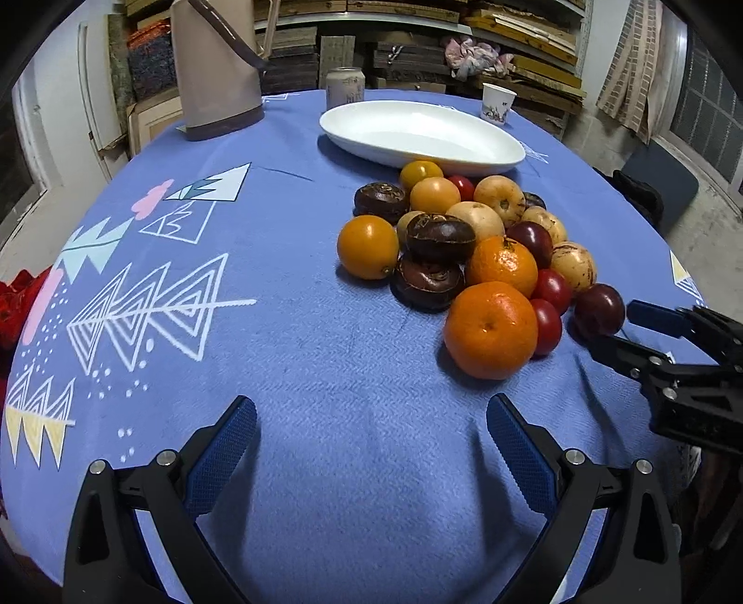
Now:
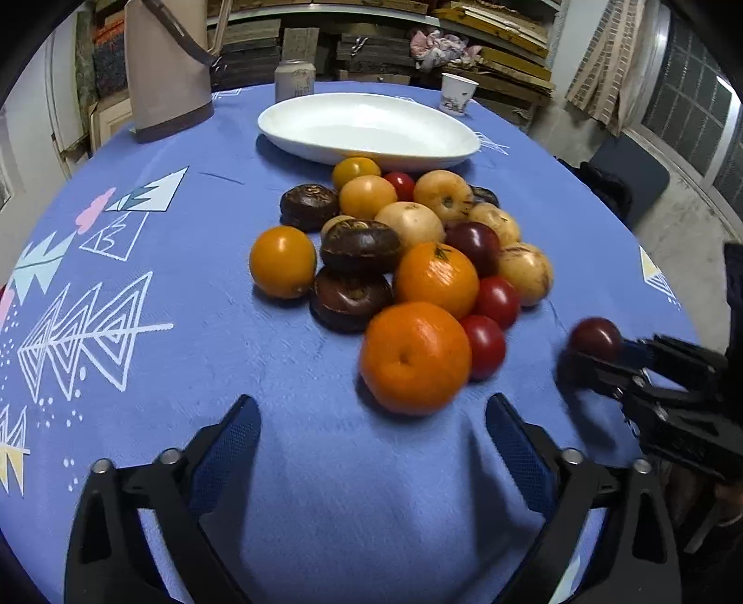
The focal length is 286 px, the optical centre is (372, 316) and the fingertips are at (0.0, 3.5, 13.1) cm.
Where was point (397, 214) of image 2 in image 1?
[466, 212]
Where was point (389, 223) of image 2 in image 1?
[462, 218]
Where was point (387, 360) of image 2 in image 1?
[473, 327]
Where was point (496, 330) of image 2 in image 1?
[553, 312]
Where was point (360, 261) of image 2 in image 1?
[442, 247]
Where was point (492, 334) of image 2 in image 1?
[550, 316]
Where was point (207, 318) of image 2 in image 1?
[291, 295]
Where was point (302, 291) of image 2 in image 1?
[388, 272]
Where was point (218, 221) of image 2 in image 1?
[293, 212]
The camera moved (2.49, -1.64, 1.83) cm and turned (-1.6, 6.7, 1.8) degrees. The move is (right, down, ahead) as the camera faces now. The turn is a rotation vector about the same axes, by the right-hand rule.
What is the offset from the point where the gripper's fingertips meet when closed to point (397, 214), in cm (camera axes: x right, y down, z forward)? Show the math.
Match in image 1: (466, 212)
Lens distortion: too large to triangulate
Depth ≈ 16.0 cm
Right of the camera ≈ 1.5 cm
Down from the camera ≈ -5.9 cm
Offset = (right, down, depth) - fingertips = (1.5, -5.9, 16.0) - (0.0, 3.5, 13.1) = (1.5, -9.4, 2.9) cm
Between the fingers? no
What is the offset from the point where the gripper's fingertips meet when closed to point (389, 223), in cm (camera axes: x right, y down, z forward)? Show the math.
Match in image 1: (462, 218)
Lens distortion: too large to triangulate
Depth ≈ 16.1 cm
Right of the camera ≈ 1.0 cm
Down from the camera ≈ -5.4 cm
Offset = (right, down, depth) - fingertips = (1.0, -5.4, 16.1) - (0.0, 3.5, 13.1) = (1.0, -8.9, 3.0) cm
Between the fingers? no
